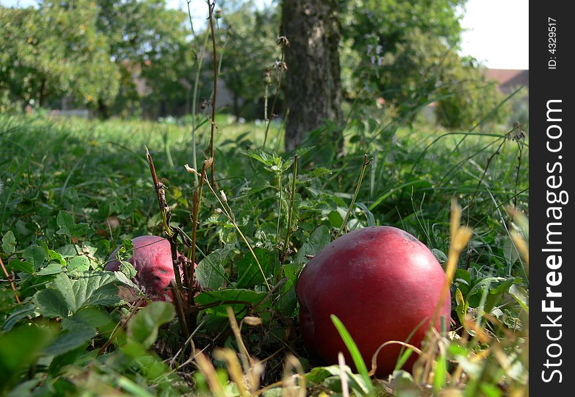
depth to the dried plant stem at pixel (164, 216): 0.414m
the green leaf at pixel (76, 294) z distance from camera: 0.425m
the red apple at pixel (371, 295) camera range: 0.399m
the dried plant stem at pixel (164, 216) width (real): 0.004m
